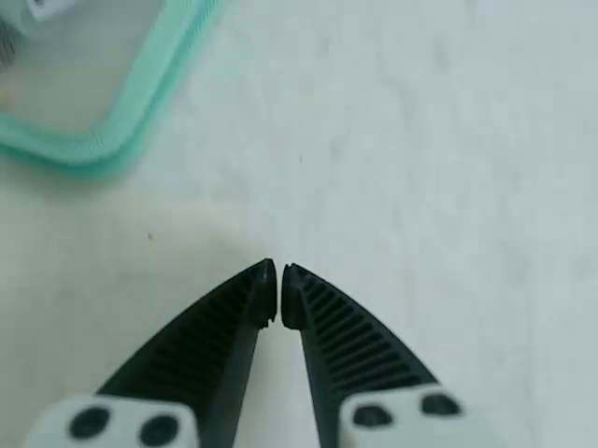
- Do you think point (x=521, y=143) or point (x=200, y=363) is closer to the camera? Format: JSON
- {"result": "point (x=200, y=363)"}
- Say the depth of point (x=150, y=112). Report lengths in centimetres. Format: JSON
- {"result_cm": 18.3}
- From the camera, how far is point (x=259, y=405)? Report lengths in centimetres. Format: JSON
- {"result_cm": 15.2}
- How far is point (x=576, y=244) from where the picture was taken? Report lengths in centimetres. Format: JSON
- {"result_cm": 17.2}
